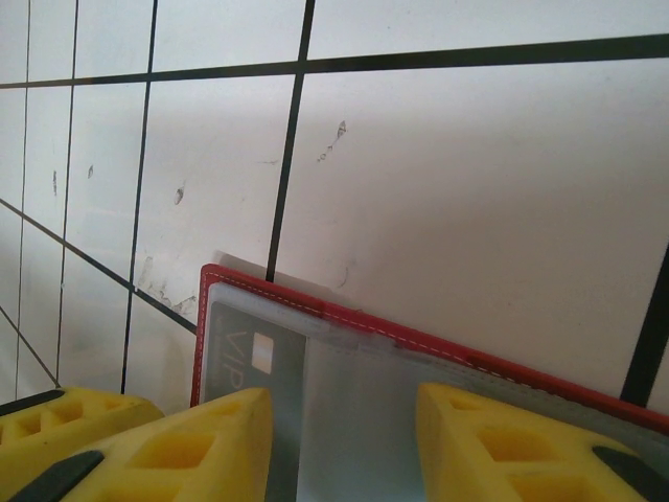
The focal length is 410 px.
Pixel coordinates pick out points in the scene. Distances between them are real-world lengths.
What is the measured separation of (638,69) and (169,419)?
0.104 metres

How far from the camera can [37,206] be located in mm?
303

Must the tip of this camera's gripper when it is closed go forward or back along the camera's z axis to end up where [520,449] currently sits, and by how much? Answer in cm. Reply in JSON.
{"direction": "back", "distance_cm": 2.2}

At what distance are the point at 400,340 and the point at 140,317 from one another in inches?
5.80

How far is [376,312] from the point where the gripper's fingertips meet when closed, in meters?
0.027

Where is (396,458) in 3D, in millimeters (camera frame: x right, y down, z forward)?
(15, 49, 99)

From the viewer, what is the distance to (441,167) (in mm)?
96

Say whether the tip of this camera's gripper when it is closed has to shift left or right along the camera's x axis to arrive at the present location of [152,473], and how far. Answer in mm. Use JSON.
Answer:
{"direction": "left", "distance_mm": 28}

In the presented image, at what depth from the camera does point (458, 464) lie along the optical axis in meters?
0.064

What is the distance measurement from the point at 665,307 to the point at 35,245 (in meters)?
0.371

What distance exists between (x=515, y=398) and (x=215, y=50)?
5.90 inches

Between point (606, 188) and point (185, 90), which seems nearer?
point (606, 188)

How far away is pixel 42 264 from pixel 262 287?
9.92 inches

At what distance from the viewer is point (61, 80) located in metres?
0.262

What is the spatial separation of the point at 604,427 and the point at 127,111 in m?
0.223

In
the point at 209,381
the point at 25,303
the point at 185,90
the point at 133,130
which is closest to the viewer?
the point at 209,381

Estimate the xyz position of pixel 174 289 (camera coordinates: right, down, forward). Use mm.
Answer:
(-69, 14, 177)

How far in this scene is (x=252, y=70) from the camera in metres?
0.140

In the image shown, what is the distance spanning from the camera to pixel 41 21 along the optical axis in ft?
0.930

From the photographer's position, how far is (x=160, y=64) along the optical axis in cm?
18.0

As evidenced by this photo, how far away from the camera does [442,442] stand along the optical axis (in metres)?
0.072

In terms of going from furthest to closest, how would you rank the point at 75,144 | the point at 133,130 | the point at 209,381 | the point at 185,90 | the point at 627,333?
the point at 75,144 > the point at 133,130 > the point at 185,90 > the point at 209,381 > the point at 627,333

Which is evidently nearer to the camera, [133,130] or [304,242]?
[304,242]

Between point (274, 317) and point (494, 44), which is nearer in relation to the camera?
point (494, 44)

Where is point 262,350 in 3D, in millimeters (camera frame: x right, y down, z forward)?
(-22, 29, 126)

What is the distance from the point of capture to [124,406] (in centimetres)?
15.1

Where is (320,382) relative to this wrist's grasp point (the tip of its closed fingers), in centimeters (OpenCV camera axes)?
(-0.6, 0.0, 1.9)
